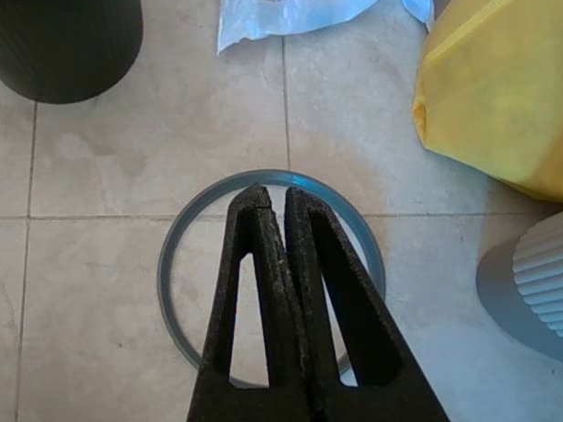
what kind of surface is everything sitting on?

Tiled floor

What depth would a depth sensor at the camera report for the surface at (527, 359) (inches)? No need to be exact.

27

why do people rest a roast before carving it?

Resting lets the juices settle back into the meat so fewer run out when it's cut.

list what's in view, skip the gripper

Ring, dark container, yellow bag, pale plastic, grey ribbed object

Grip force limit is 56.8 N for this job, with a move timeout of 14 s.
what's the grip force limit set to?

The grip force limit is 56.8 N.

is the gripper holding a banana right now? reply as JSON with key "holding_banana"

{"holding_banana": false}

